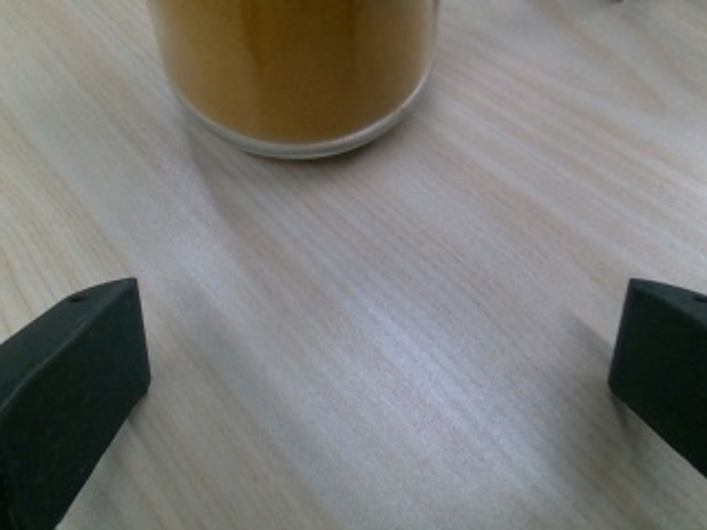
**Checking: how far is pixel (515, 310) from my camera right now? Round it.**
14 centimeters

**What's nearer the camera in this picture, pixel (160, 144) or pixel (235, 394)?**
Pixel (235, 394)

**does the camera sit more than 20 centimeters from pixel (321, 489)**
No

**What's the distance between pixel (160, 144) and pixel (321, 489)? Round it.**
12 centimeters

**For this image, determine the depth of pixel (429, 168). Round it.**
16 centimeters

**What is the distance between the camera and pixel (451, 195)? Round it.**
16 centimeters

